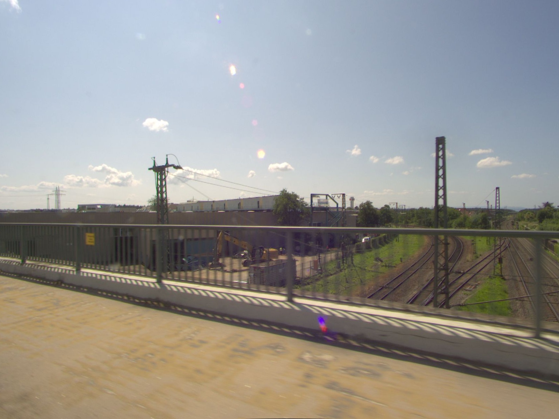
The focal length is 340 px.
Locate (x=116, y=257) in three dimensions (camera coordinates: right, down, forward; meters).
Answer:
(-2.93, 0.84, 6.21)

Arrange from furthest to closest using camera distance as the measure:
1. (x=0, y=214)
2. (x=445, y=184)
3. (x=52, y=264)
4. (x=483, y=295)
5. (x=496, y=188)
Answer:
(x=0, y=214), (x=496, y=188), (x=483, y=295), (x=445, y=184), (x=52, y=264)

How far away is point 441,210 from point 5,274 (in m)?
15.9

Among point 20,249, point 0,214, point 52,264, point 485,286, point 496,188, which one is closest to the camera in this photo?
point 52,264

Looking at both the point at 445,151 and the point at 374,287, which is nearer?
the point at 445,151

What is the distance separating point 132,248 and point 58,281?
206 cm

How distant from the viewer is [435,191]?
15520 millimetres

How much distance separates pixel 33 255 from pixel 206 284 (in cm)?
3807

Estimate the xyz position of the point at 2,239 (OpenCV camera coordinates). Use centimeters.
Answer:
(-713, 75, 898)

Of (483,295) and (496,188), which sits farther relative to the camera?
(496,188)

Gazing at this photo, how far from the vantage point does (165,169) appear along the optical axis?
24189mm

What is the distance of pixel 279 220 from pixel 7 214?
4969cm

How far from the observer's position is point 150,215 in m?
69.0

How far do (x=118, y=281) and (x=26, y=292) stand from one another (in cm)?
181

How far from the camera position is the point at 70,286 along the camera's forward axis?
6.48 metres

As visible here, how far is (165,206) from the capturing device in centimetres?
2412

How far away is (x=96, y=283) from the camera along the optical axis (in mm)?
6160

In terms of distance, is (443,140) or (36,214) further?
(36,214)

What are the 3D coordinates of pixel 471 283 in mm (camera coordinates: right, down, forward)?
(26016, 9683, 45748)

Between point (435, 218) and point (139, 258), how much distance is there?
537 inches

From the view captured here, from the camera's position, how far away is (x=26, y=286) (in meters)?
6.59

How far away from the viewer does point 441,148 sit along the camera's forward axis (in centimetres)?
1553

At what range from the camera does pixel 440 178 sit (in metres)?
15.6
